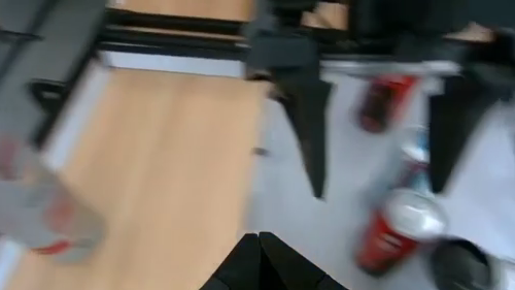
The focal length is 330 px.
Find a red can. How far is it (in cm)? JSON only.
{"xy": [390, 87], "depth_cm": 43.3}
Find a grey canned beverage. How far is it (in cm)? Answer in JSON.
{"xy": [402, 173], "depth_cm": 36.1}
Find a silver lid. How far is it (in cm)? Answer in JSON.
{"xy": [413, 214], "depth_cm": 31.9}
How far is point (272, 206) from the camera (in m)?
0.468
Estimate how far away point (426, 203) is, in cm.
32.2
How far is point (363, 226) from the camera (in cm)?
44.5
